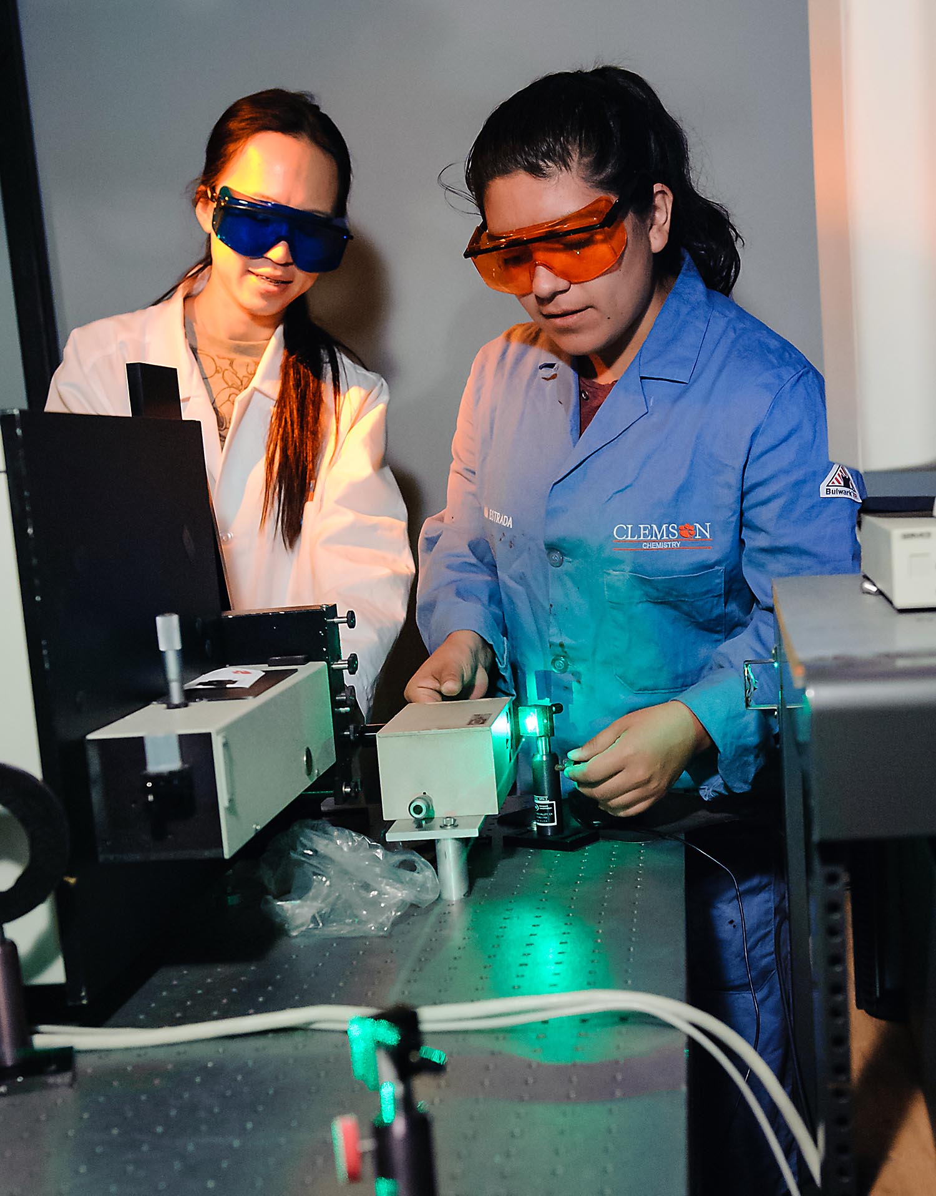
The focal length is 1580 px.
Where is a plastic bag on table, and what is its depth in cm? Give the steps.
Location: (341, 880)
Opposite edges: (260, 873), (437, 890)
Apparent size = √((437 − 260)² + (890 − 873)²) = 178 px
Real size ≈ 16.6 cm
Depth = focal length × real size / apparent size = 1580 × 16.6 / 178 = 147.3 cm
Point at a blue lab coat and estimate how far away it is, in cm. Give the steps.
Location: (654, 594)
Opposite edges: (682, 272), (754, 1190)
Apparent size = √((754 − 682)² + (1190 − 272)²) = 921 px
Real size ≈ 103.4 cm
Depth = focal length × real size / apparent size = 1580 × 103.4 / 921 = 177.4 cm
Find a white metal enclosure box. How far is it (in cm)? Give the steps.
Location: (218, 762)
Opposite edges: (96, 807), (331, 717)
Apparent size = √((331 − 96)² + (807 − 717)²) = 252 px
Real size ≈ 20.1 cm
Depth = focal length × real size / apparent size = 1580 × 20.1 / 252 = 126.0 cm
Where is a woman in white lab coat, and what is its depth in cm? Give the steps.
Location: (272, 380)
Opposite edges: (224, 113), (363, 705)
Apparent size = √((363 − 224)² + (705 − 113)²) = 608 px
Real size ≈ 82.1 cm
Depth = focal length × real size / apparent size = 1580 × 82.1 / 608 = 213.4 cm
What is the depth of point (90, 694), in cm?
127.1
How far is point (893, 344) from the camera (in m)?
1.10
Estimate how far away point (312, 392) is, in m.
2.17
